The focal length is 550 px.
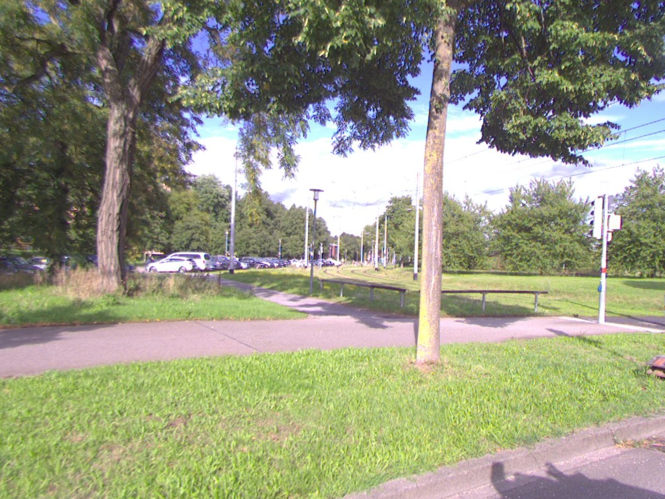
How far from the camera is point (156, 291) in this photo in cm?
1520

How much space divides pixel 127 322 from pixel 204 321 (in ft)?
4.62

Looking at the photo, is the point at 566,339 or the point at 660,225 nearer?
the point at 566,339

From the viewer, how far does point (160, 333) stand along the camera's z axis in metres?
9.60

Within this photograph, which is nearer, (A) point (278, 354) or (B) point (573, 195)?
(A) point (278, 354)

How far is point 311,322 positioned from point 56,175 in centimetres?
1425

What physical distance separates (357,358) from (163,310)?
5.70 m

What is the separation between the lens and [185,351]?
8.30 metres

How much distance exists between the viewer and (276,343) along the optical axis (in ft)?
29.7

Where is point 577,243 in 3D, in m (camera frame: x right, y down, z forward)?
(22.52, -0.51, 48.80)

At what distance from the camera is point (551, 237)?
51.6 metres

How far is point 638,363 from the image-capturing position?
775 cm

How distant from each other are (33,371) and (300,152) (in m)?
7.64

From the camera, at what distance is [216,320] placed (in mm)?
11616

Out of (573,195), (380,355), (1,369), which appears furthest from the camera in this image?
(573,195)

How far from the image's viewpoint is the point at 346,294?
20963 mm

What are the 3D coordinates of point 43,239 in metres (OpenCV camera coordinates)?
(-11.56, -0.35, 23.12)

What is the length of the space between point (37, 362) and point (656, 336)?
435 inches

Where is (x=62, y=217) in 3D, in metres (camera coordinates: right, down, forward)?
(-9.53, -1.08, 20.35)

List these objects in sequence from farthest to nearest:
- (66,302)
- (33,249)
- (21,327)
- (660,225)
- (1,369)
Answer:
(660,225) → (33,249) → (66,302) → (21,327) → (1,369)

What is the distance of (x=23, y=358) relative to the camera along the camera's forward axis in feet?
24.7

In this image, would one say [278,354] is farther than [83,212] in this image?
No

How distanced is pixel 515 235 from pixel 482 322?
135 ft
